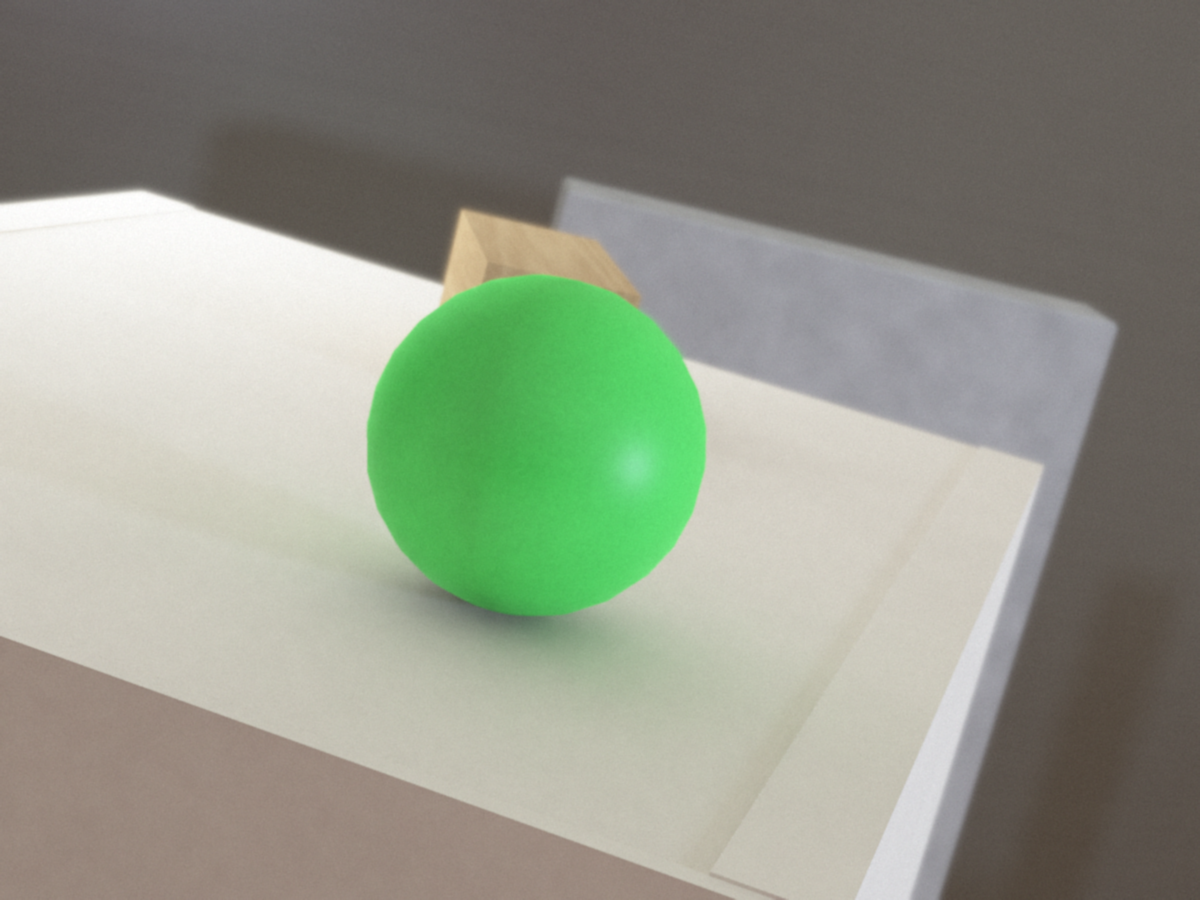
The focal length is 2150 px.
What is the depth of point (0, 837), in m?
0.258
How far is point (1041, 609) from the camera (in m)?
3.926
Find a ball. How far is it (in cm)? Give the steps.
Position in the image: (536, 445)
Edge pixels: (537, 274), (537, 615)
Size in the image = 615 − 274 = 341 px
Real size ≈ 4.7 cm
Distance from the camera = focal length × real size / size in the image = 2150 × 4.7 / 341 = 29.6 cm
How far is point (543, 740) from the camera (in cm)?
26.4
